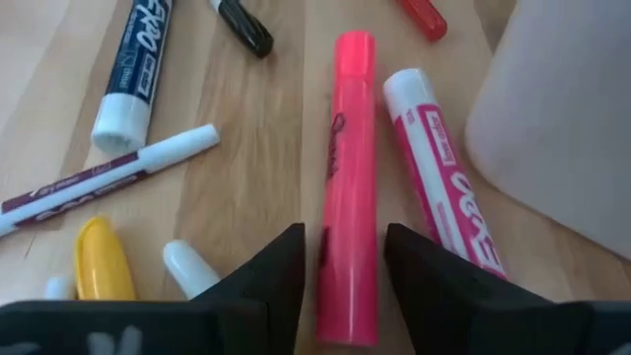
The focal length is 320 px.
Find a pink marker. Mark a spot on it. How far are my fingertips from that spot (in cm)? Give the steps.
Where the fingertips would meet: at (348, 233), depth ≈ 10.9 cm
Pink marker: at (444, 186), depth ≈ 9.9 cm
Ahead = object depth - fingertip depth = 9.9 - 10.9 = -1.0 cm
Right of the fingertips ≈ 2.9 cm
Down from the fingertips ≈ -1.6 cm
Distance = sqrt(ahead^2 + right^2 + down^2) = sqrt((-1.0)^2 + 2.9^2 + (-1.6)^2) = 3.5 cm
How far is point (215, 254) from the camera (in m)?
0.11
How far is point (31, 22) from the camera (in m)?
0.17
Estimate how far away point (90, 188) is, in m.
0.12
